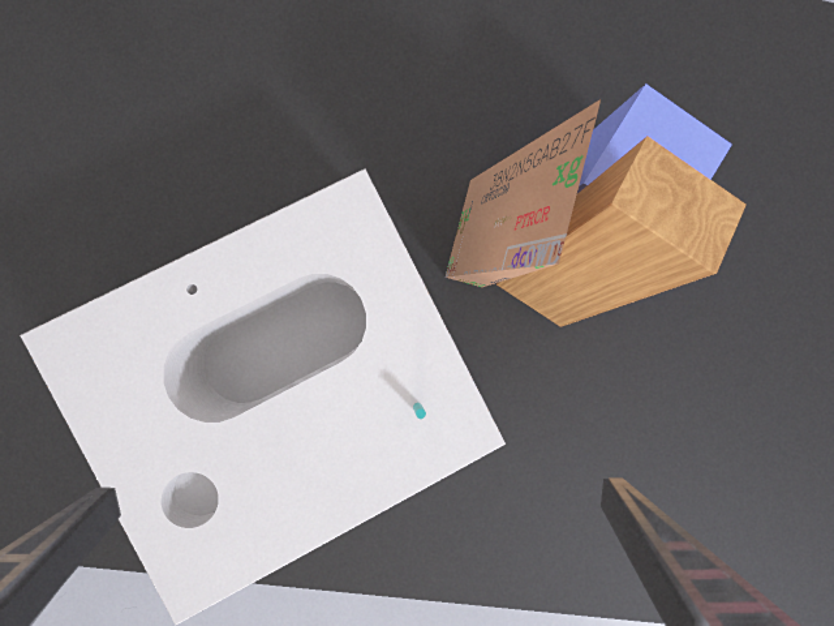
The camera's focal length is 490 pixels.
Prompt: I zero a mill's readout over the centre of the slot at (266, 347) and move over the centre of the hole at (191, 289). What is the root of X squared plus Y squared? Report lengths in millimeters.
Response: 37

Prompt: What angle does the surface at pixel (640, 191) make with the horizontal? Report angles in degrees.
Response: 12

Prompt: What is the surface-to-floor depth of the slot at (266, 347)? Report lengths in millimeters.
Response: 47

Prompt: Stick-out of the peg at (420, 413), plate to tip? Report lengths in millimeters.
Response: 14

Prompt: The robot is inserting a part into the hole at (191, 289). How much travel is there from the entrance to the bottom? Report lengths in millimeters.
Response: 7

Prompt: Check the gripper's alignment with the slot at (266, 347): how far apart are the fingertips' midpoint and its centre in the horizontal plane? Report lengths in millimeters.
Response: 48

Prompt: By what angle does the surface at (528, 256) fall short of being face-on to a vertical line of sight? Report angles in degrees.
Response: 79

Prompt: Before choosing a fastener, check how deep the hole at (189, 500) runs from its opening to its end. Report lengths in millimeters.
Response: 13

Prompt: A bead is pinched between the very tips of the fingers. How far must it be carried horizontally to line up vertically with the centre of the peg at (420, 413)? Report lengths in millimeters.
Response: 21

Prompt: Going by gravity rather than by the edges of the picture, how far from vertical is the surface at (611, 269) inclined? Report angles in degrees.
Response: 12

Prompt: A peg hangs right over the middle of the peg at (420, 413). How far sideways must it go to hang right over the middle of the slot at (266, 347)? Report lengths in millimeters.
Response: 66

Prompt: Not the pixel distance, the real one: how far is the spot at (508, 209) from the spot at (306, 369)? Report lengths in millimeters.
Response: 125

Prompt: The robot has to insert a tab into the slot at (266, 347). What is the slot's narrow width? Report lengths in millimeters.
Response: 38

